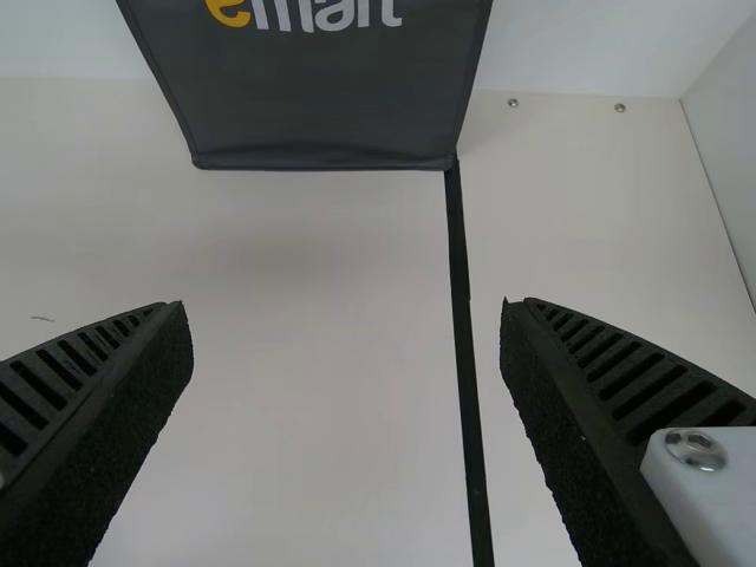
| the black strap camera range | 426 millimeters |
